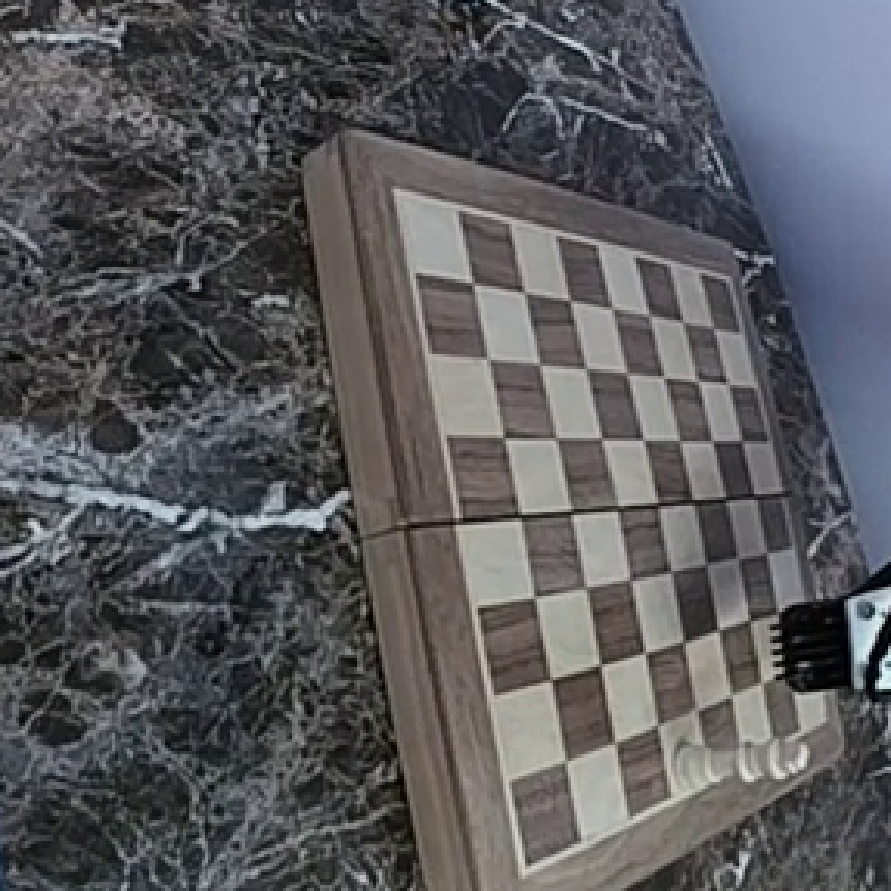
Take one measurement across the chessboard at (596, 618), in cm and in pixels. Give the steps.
Real size: about 28.3 cm
Opposite edges: (514, 179), (645, 874)
Size in the image = sqrt((645 - 514)^2 + (874 - 179)^2) = 707 px
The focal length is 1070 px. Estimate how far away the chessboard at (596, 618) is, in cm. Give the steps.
Distance from the camera = focal length * real size / size in the image = 1070 * 28.3 / 707 = 42.8 cm
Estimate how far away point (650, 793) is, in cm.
39.0
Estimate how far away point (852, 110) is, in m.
0.71
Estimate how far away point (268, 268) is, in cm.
35.7
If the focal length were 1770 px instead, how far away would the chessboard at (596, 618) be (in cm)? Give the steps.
Distance from the camera = focal length * real size / size in the image = 1770 * 28.3 / 707 = 70.9 cm
